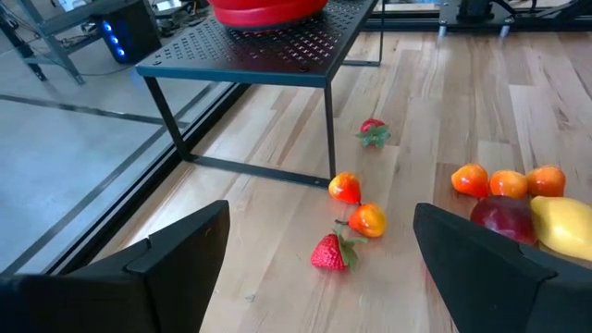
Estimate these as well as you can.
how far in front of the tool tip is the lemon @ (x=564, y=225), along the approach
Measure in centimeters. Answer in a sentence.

For the fingertips to be even with the lemon @ (x=564, y=225), the arm must advance 11 cm.

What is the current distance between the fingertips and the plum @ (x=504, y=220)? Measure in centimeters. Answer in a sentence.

The plum @ (x=504, y=220) sits 20 cm from the gripper's fingertips.

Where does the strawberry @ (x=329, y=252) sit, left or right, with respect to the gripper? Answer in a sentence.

The strawberry @ (x=329, y=252) lies to the gripper's right.

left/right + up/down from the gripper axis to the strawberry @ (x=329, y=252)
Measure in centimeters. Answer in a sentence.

To center the strawberry @ (x=329, y=252) on the tool axis, the gripper moves 2 cm to the right and 10 cm down.

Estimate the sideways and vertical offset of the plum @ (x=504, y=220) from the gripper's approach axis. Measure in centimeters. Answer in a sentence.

To center the plum @ (x=504, y=220) on the tool axis, the gripper moves 16 cm to the right and 7 cm down.

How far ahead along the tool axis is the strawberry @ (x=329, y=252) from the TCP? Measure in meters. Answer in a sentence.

The remaining forward travel before the fingers are even with the strawberry @ (x=329, y=252) is 0.12 m.

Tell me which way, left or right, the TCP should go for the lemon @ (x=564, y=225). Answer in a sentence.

To bring the tool in line with the lemon @ (x=564, y=225), nudge it right.

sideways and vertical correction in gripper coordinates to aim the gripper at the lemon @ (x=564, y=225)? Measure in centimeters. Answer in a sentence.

To center the lemon @ (x=564, y=225) on the tool axis, the gripper moves 20 cm to the right and 7 cm down.

